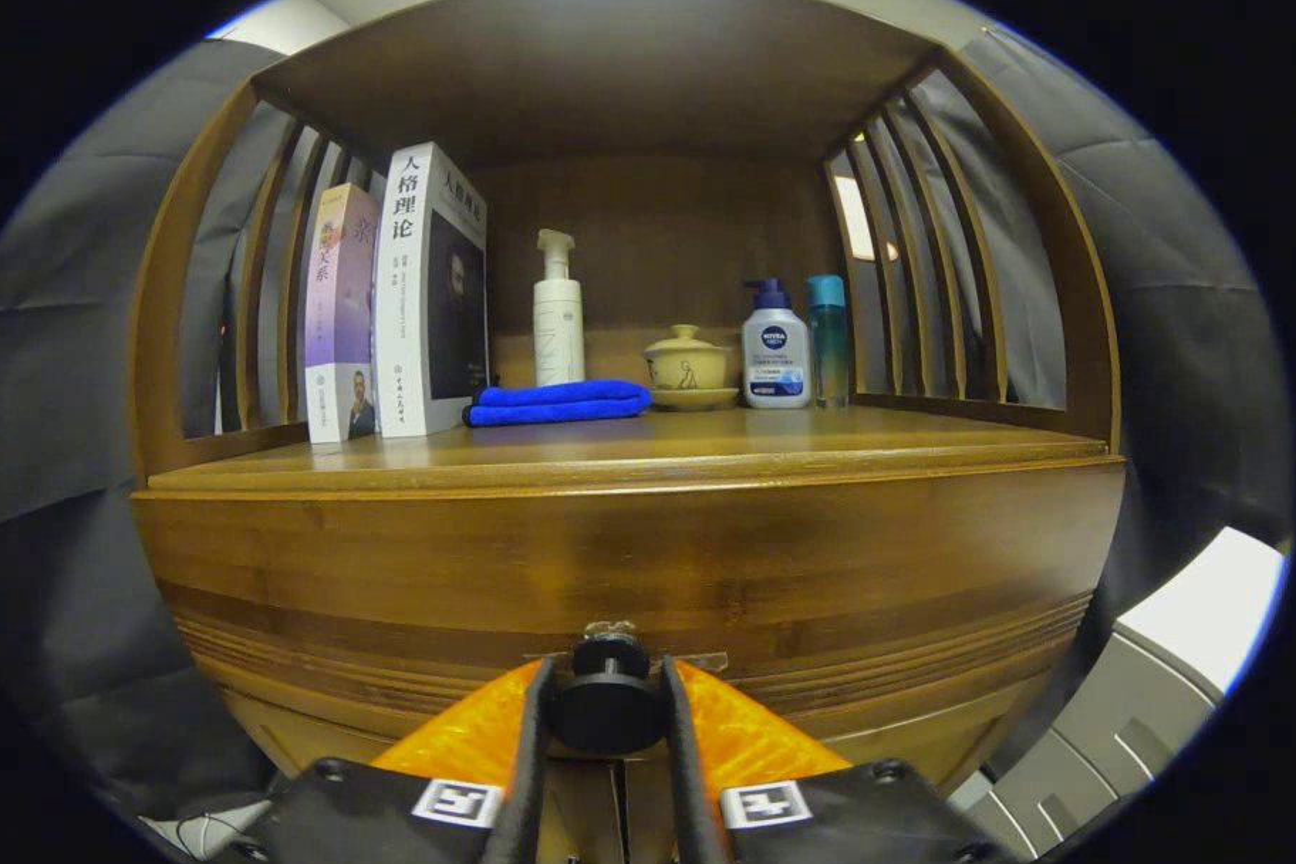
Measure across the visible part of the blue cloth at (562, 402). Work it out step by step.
True span ≈ 13.6 cm
Edge pixels: (468, 408), (650, 397)
Span in the image = sqrt((650 - 468)^2 + (408 - 397)^2) = 182 px
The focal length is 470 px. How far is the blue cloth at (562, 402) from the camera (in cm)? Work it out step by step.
Depth = focal length * true span / span in the image = 470 * 13.6 / 182 = 35.1 cm
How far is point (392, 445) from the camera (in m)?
0.24
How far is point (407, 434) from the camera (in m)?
0.29
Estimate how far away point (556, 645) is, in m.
0.16
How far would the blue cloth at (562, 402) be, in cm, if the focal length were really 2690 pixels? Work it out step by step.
Depth = focal length * true span / span in the image = 2690 * 13.6 / 182 = 201.0 cm
